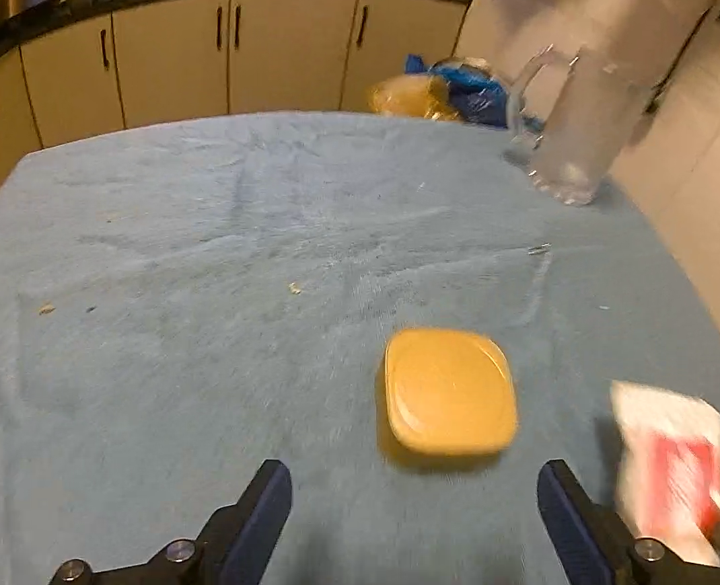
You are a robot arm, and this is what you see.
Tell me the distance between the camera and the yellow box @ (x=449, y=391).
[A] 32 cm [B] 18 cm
[B] 18 cm
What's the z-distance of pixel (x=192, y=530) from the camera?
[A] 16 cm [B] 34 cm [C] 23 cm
[A] 16 cm
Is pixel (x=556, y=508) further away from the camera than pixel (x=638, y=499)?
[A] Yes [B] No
[B] No
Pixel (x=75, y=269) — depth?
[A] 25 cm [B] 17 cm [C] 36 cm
[A] 25 cm
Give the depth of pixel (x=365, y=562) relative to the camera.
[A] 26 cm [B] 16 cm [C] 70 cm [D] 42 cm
[B] 16 cm
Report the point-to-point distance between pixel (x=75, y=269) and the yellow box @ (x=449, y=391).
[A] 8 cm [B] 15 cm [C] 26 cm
[C] 26 cm
